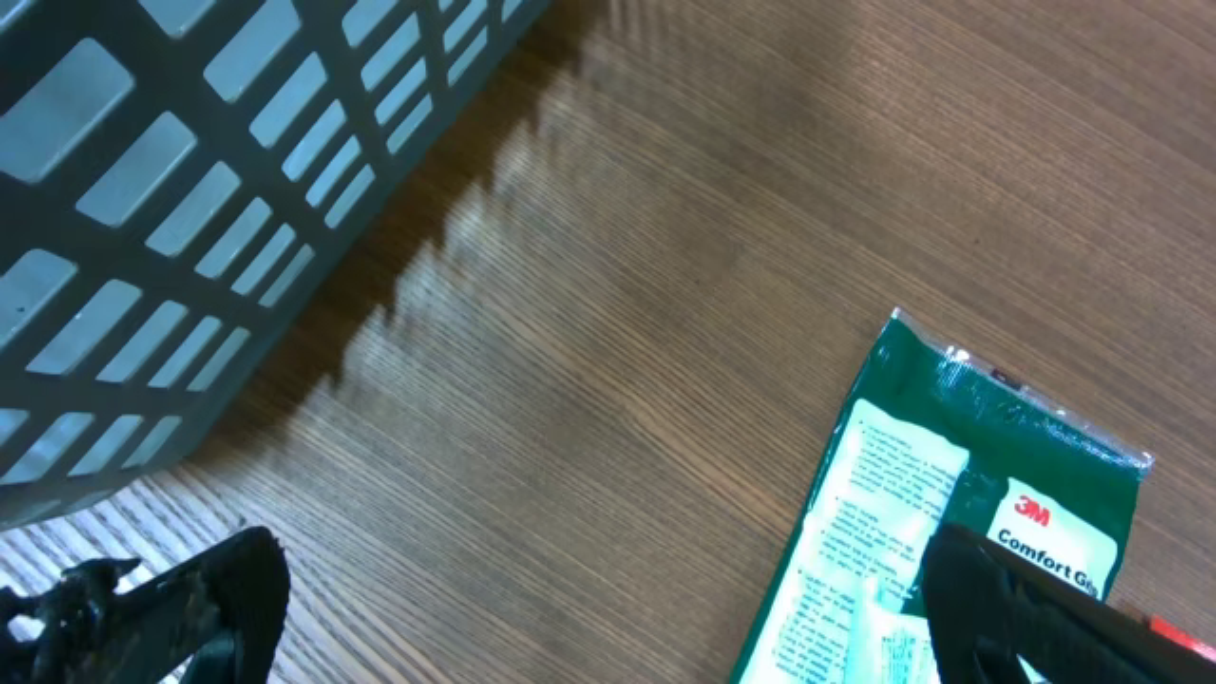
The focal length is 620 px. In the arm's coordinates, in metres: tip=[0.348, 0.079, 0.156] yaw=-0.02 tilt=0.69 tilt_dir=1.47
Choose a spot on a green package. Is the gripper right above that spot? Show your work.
Green package: at (956, 449)
Where the gripper would land: (578, 513)
Offset right in the picture ~ 0.162 m
Offset up in the picture ~ 0.028 m
Picture right, in the arm's axes = (cos(yaw), sin(yaw)) = (cos(-0.02), sin(-0.02)) = (1.000, -0.020)
Picture up, in the arm's axes = (-sin(yaw), cos(yaw)) = (0.020, 1.000)
Move = offset right * picture right + offset up * picture up = 0.162 * (1.000, -0.020) + 0.028 * (0.020, 1.000) = (0.163, 0.025) m
New position = tip + move = (0.348, 0.079) + (0.163, 0.025) = (0.511, 0.104) m
Length of the move = sqrt(0.163**2 + 0.025**2) = 0.165 m
Lined up (within 0.02 m)? 0.165 >= 0.02, so no
